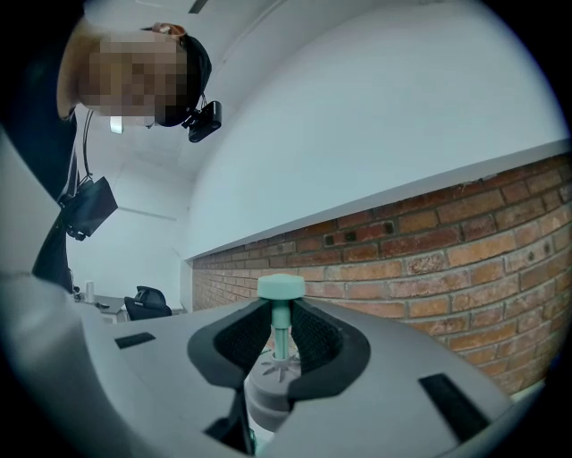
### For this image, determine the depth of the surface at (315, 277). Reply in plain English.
Looks like 0.47 metres.

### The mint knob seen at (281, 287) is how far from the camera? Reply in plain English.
Somewhere near 0.10 metres.

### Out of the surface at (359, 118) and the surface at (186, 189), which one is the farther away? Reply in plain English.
I think the surface at (186, 189).

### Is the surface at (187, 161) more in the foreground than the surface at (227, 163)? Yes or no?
No

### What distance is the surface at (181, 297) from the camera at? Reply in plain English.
Estimated at 1.77 metres.

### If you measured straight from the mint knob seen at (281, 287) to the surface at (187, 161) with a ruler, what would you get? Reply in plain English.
Around 2.98 metres.

